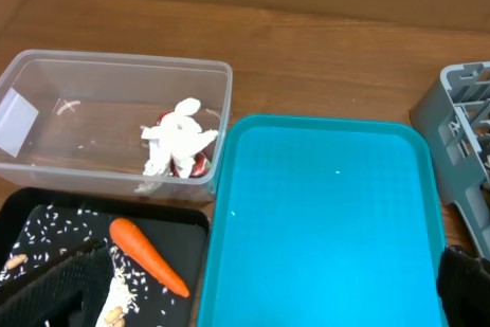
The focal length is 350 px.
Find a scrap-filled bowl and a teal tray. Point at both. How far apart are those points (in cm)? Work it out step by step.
Scrap-filled bowl: at (53, 137), depth ≈ 53.0 cm
Teal tray: at (328, 243), depth ≈ 45.1 cm
Difference in the image plane ≈ 43.8 cm
Depth difference = 53.0 − 45.1 = 7.9 cm
Total distance = √(difference in the image plane² + depth difference²) = √(43.8² + 7.9²) = 44.5 cm
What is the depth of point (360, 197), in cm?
48.5
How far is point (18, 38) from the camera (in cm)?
63.8
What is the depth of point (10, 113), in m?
0.47
